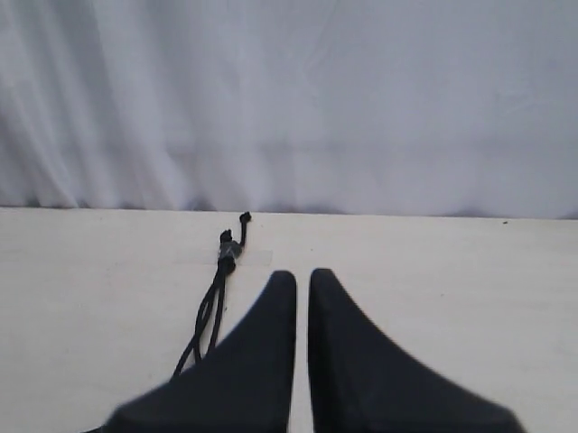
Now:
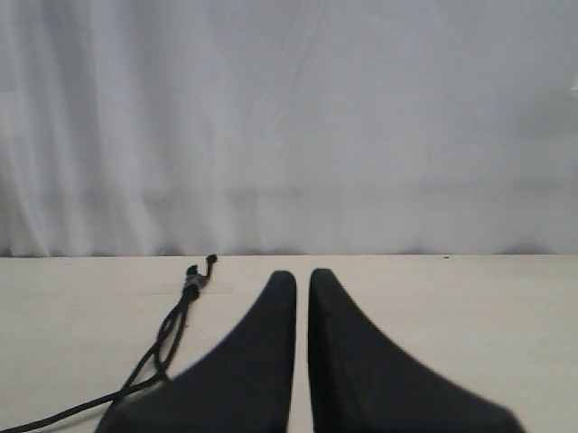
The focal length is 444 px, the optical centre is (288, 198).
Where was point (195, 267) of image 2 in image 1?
[229, 232]
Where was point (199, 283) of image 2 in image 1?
[234, 253]
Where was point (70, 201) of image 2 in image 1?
[91, 153]
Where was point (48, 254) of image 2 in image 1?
[76, 205]
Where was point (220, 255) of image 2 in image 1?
[254, 212]
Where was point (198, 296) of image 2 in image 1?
[234, 268]
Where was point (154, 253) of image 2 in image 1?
[185, 206]
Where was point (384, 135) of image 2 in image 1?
[446, 84]
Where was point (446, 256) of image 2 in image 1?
[505, 221]
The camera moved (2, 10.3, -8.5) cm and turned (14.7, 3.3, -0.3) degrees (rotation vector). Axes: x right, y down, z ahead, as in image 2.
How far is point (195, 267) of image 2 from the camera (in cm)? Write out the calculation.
Match in image 1: (229, 232)
Lens distortion: small
Without the rotation = (229, 232) rotated by (-14.7, -3.3, 0.3) degrees = (198, 352)
Shift in y = 352 - 267 = 85 px
Pixels from centre = 352 - 198 = 154 px
Depth = (focal length * move down - pixels from centre * move ahead) / shift = (444 * 10.3 - 154 * (-8.5)) / 85 = (4573.2 - (-1309)) / 85 = 5882.2 / 85 = 69.2 cm
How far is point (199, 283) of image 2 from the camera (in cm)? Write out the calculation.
Match in image 1: (234, 253)
Lens distortion: small
Without the rotation = (234, 253) rotated by (-14.7, -3.3, 0.3) degrees = (202, 376)
Shift in y = 376 - 283 = 93 px
Pixels from centre = 376 - 198 = 178 px
Depth = (focal length * move down - pixels from centre * move ahead) / shift = (444 * 10.3 - 178 * (-8.5)) / 93 = (4573.2 - (-1513)) / 93 = 6086.2 / 93 = 65.4 cm
